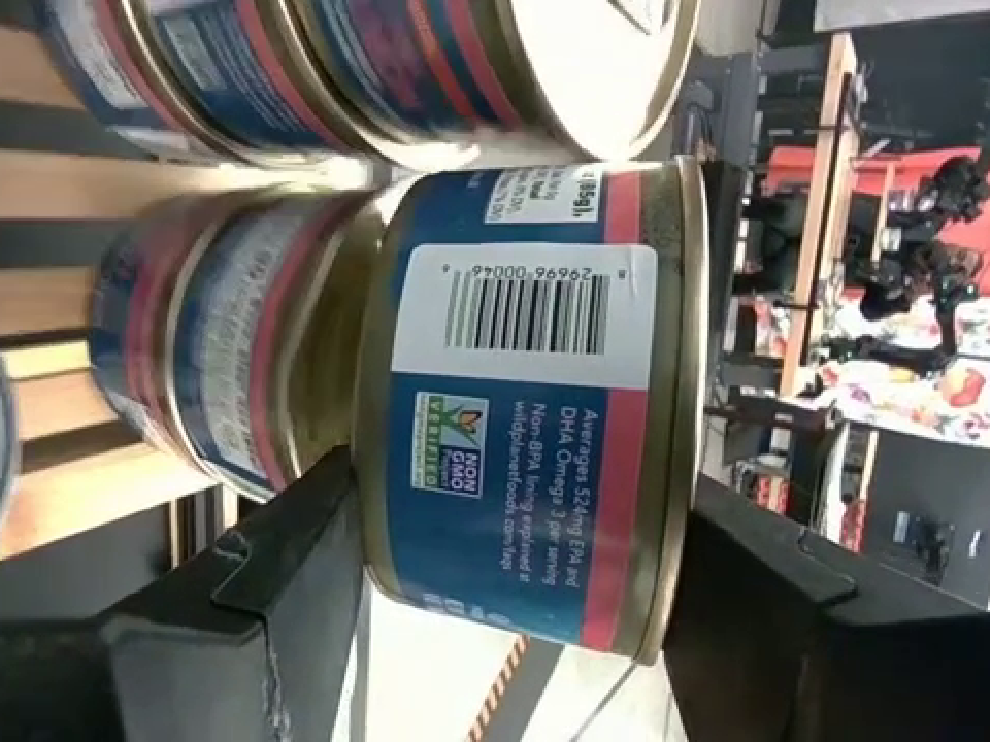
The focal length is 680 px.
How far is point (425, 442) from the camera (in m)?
0.09
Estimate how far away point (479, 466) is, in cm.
8.8
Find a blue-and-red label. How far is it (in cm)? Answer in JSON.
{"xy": [533, 392], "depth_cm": 8.6}
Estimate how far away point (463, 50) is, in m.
0.11
